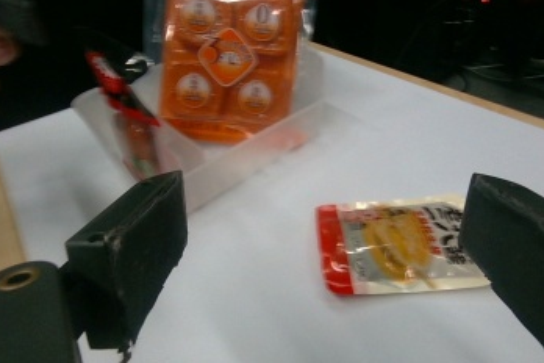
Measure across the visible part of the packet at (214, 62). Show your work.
Real size ≈ 14.7 cm
Endpoints: (162, 59), (295, 68)
Apparent size = √((295 - 162)² + (68 - 59)²) = 133 px
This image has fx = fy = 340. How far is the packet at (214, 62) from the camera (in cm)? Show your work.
Depth = focal length × real size / apparent size = 340 × 14.7 / 133 = 37.6 cm
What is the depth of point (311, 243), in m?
0.292
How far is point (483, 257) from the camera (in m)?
0.080
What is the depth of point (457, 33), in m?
1.641
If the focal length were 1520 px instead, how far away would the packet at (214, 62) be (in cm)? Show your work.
Depth = focal length × real size / apparent size = 1520 × 14.7 / 133 = 168.0 cm
